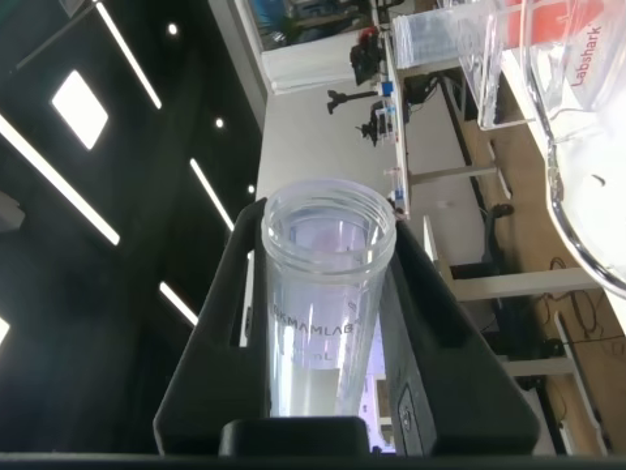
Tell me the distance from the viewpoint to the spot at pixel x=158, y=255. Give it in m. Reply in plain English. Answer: The spot at pixel x=158, y=255 is at a depth of 5.180 metres.
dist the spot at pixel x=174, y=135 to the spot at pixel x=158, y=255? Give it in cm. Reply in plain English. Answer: As the crow flies, the spot at pixel x=174, y=135 to the spot at pixel x=158, y=255 is 161.5 centimetres.
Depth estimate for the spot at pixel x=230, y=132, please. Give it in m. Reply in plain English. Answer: The distance from the camera to the spot at pixel x=230, y=132 is 6.600 metres.
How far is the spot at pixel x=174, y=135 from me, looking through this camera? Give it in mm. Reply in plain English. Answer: The spot at pixel x=174, y=135 sits 5485 millimetres from the camera.
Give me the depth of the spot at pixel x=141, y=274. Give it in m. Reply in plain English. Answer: From where the picture was taken, the spot at pixel x=141, y=274 is about 4.901 metres away.
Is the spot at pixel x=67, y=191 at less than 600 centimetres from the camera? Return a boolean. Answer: true
